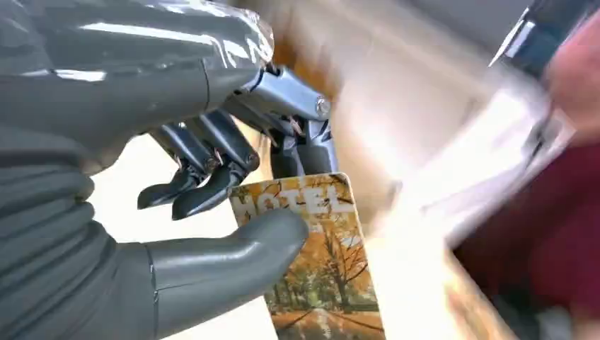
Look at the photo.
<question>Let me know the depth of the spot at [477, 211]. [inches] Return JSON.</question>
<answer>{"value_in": 18.2}</answer>
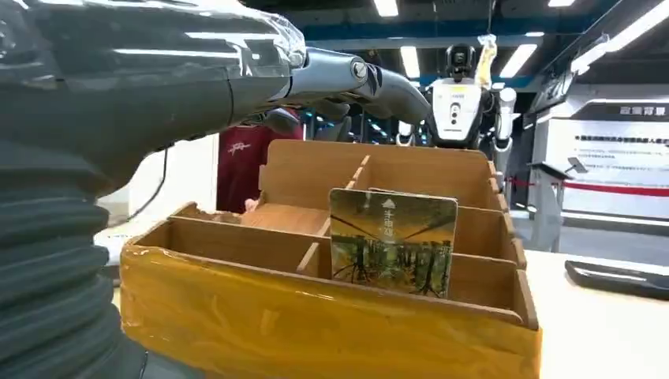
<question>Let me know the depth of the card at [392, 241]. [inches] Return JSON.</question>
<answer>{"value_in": 5.8}</answer>
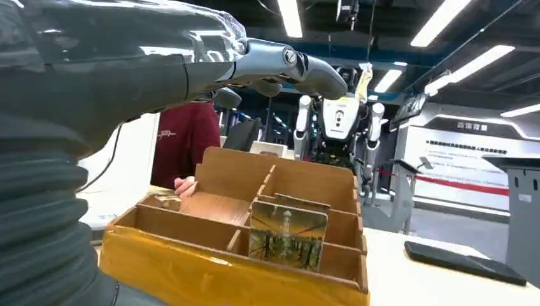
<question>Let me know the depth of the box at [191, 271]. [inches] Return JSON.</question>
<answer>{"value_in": 7.8}</answer>
